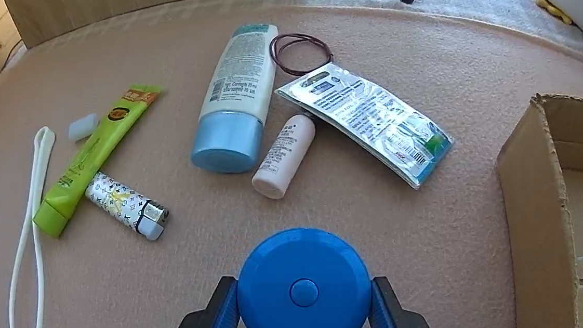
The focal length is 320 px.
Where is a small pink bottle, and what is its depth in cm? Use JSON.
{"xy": [286, 156], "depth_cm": 18.1}
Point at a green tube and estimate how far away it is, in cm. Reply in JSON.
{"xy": [93, 164], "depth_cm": 20.9}
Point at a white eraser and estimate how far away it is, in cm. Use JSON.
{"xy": [83, 126], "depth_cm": 23.6}
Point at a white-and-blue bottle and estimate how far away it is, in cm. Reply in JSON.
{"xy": [236, 106], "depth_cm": 19.2}
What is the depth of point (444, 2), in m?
0.27
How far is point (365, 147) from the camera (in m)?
0.18
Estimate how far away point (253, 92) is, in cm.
20.0
